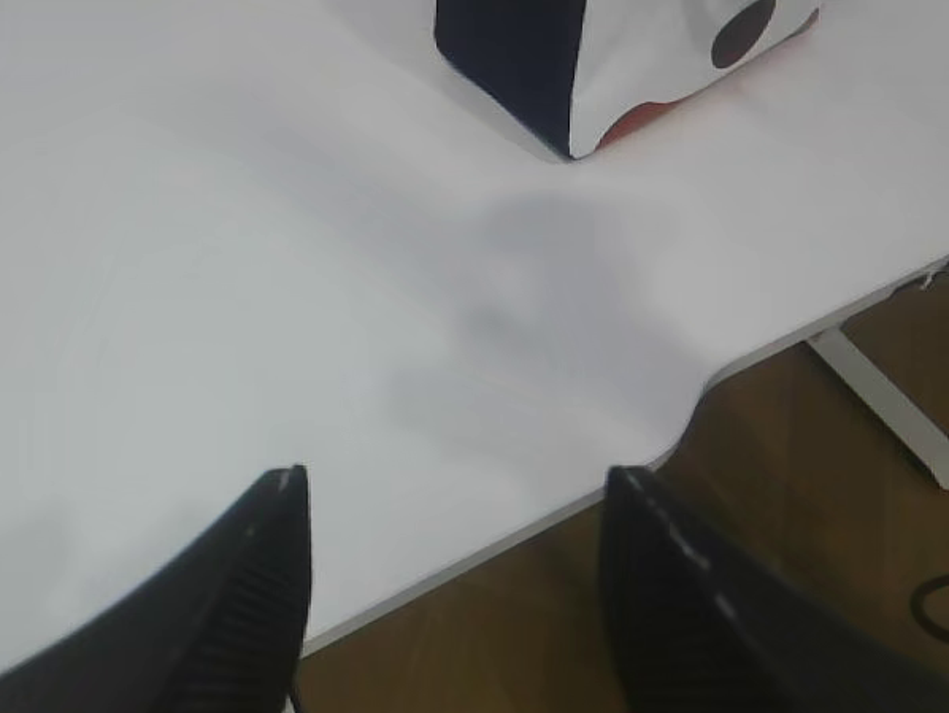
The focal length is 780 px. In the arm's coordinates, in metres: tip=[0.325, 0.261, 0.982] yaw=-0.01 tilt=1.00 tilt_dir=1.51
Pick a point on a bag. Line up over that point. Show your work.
Bag: pixel (587, 48)
Spot straight below the gripper: below the picture
Offset right in the picture ≈ 0.079 m
Offset up in the picture ≈ 0.315 m
Picture right, in the arm's axes = (cos(yaw), sin(yaw)) = (cos(-0.01), sin(-0.01)) = (1.000, -0.010)
Picture up, in the arm's axes = (-sin(yaw), cos(yaw)) = (0.010, 1.000)
Move = offset right × picture right + offset up × picture up = 0.079 × (1.000, -0.010) + 0.315 × (0.010, 1.000) = (0.082, 0.314) m
Goal = tip + move = (0.325, 0.261) + (0.082, 0.314) = (0.407, 0.575) m
Distance to move = √(0.082² + 0.314²) = 0.325 m
Lined up already (within 0.02 m)? 0.325 ≥ 0.02, so no
